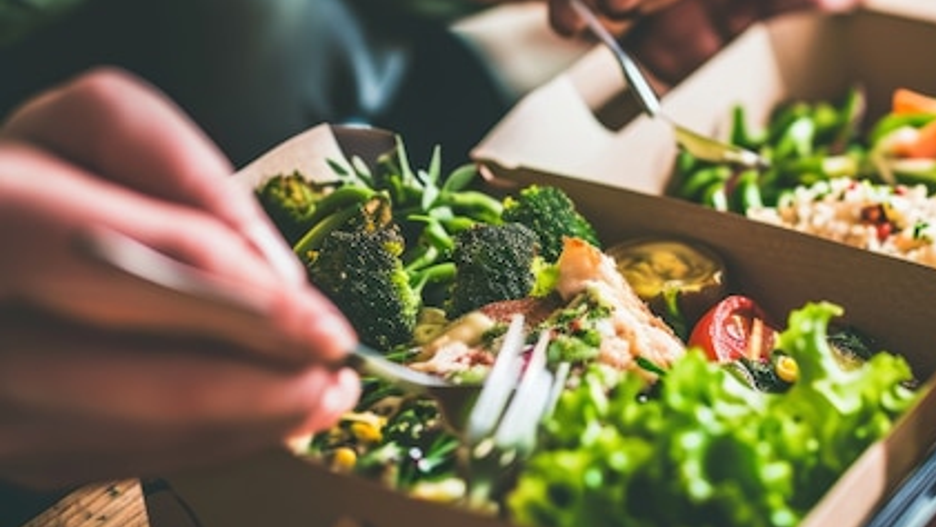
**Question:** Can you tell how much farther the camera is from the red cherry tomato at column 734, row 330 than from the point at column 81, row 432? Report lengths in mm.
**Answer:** 137 millimetres

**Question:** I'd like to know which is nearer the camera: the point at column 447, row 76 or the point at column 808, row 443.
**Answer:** The point at column 808, row 443

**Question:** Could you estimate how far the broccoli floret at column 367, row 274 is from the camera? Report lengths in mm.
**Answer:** 551 millimetres

